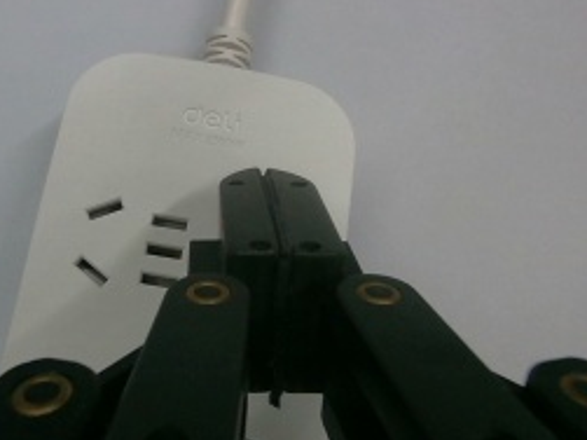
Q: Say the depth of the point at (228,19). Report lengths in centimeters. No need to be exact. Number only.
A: 14
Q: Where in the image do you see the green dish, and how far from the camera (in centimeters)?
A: Not found.
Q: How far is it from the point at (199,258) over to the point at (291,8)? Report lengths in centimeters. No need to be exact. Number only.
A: 11
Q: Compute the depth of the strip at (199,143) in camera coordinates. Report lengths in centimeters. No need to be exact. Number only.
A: 11
